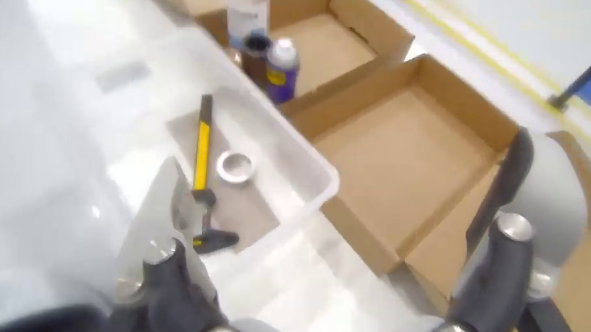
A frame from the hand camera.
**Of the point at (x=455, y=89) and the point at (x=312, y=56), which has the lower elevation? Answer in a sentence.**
It's the point at (x=312, y=56).

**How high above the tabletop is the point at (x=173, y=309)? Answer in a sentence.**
Its height is 29.8 centimetres.

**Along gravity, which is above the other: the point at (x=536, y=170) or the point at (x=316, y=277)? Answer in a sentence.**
The point at (x=536, y=170) is higher.

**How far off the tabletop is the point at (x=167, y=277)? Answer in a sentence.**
Its height is 29.4 centimetres.

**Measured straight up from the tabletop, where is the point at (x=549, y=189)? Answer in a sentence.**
It's 32.1 centimetres up.

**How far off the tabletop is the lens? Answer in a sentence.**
The camera is at 37.9 centimetres.

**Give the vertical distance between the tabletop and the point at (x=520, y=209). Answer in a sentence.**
Its height is 31.6 centimetres.

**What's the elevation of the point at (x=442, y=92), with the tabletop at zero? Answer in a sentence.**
It's 2.4 centimetres up.

